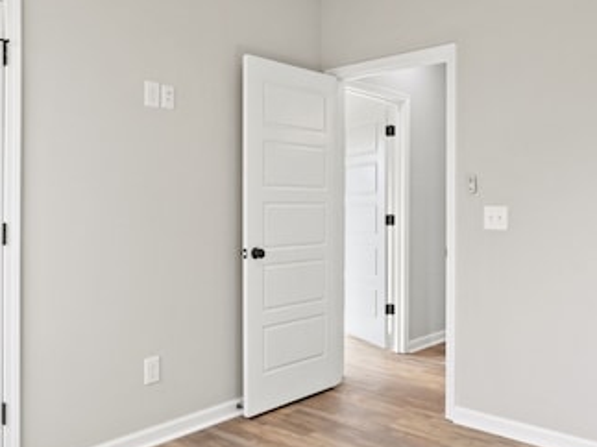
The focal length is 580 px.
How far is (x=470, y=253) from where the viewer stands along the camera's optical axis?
11.1ft

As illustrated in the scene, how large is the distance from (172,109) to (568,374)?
248cm

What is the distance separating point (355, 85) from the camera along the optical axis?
14.4ft

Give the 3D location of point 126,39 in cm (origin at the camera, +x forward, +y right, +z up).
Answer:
(288, -88, 94)

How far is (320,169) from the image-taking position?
12.7 feet

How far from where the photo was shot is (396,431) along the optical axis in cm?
335

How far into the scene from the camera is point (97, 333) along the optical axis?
285 centimetres

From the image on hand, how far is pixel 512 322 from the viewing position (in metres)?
3.27

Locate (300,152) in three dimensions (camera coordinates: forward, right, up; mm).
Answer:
(3741, 8, 466)

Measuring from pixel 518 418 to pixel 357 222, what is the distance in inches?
92.0

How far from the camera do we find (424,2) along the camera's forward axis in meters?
3.52

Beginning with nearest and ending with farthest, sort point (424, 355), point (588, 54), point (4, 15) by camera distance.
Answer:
point (4, 15), point (588, 54), point (424, 355)

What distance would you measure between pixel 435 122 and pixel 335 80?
5.47 feet

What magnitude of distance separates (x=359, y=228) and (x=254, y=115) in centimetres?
208

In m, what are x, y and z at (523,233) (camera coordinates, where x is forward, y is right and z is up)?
(3.20, 1.21, -0.05)

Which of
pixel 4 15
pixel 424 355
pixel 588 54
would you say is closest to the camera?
pixel 4 15

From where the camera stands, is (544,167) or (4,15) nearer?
(4,15)

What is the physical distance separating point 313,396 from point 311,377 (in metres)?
0.13

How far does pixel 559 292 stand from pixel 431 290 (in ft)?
7.29

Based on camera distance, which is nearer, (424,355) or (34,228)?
(34,228)

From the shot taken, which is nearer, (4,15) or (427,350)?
(4,15)

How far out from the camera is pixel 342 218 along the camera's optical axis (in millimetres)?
4120

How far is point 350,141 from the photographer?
530 centimetres
